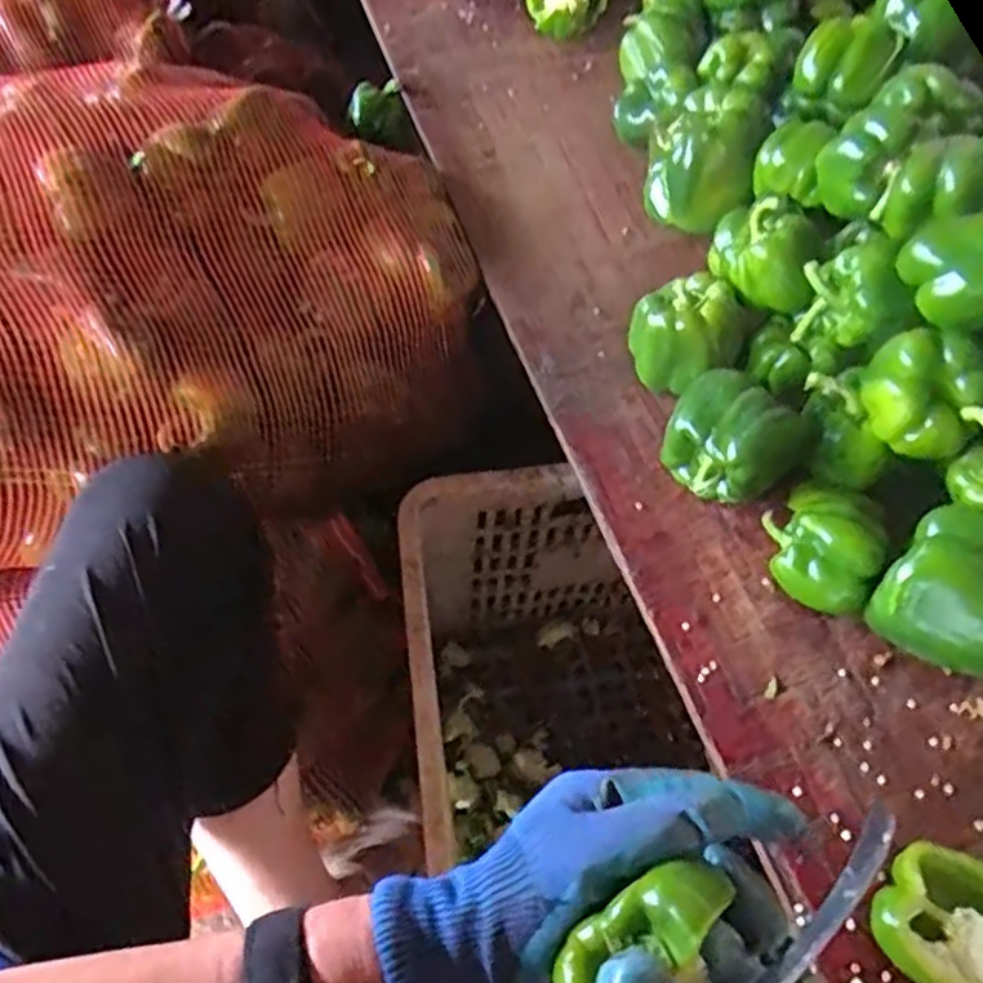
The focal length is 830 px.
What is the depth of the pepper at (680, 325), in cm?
62.0
